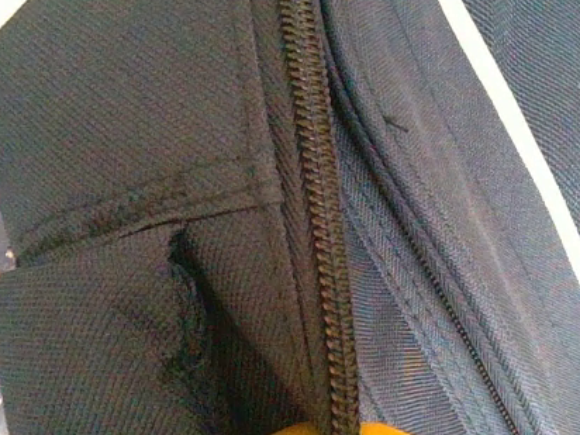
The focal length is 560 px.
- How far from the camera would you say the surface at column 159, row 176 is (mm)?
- 94 millimeters
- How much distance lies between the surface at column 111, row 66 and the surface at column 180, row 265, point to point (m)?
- 0.038 meters
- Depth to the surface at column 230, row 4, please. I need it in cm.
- 9.2 centimeters
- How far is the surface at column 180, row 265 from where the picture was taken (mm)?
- 92 millimeters
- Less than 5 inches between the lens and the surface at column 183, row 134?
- Yep
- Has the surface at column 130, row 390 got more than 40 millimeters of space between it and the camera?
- Yep
